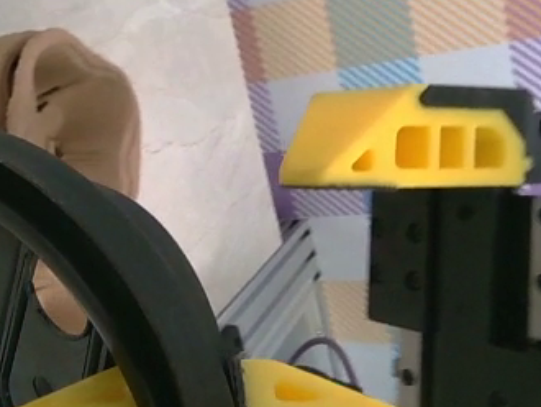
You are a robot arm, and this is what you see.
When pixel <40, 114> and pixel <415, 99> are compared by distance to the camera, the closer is pixel <415, 99>.
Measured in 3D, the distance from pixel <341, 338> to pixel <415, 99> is 73.0 cm.
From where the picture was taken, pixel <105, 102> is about 36.4 cm away.
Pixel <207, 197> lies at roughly 60.9 cm from the camera.
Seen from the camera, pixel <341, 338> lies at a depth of 86.0 cm.
